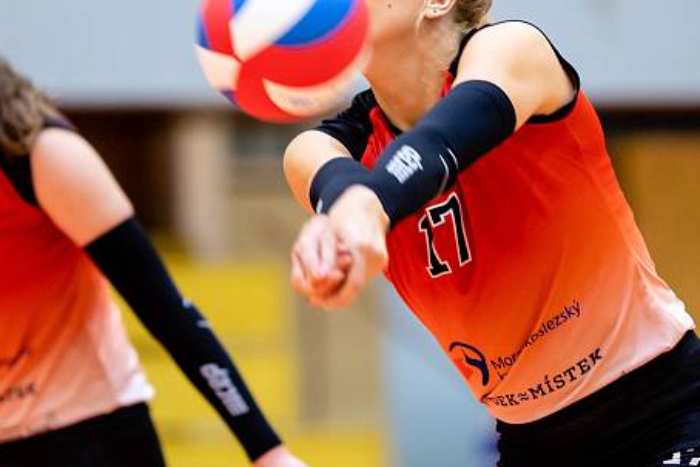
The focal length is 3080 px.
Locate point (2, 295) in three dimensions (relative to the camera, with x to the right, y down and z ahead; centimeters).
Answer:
(-74, 13, 653)

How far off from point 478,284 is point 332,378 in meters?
11.0

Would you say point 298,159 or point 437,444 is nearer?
point 298,159

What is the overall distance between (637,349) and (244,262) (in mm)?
11861

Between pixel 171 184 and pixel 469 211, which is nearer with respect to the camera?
pixel 469 211

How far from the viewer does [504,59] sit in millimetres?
4764

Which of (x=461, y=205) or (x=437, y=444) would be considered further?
(x=437, y=444)

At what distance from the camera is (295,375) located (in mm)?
16857

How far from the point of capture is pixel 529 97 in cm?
480

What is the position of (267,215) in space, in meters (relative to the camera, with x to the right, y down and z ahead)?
(-0.54, -0.12, 20.20)

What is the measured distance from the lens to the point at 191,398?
14943 millimetres

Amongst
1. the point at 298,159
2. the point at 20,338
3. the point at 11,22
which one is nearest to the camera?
the point at 298,159

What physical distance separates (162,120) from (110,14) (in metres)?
2.63

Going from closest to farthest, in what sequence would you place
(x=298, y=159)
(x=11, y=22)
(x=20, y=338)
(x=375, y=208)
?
1. (x=375, y=208)
2. (x=298, y=159)
3. (x=20, y=338)
4. (x=11, y=22)

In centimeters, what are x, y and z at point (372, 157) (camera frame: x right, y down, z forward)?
(4, -13, 545)

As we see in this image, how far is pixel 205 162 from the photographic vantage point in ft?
54.3

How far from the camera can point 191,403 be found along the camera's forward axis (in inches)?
589

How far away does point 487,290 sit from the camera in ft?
17.9

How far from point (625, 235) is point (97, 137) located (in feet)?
45.8

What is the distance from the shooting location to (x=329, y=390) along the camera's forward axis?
1633 centimetres

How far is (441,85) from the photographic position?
5293 millimetres

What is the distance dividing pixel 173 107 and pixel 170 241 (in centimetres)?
178

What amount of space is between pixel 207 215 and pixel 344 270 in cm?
1259
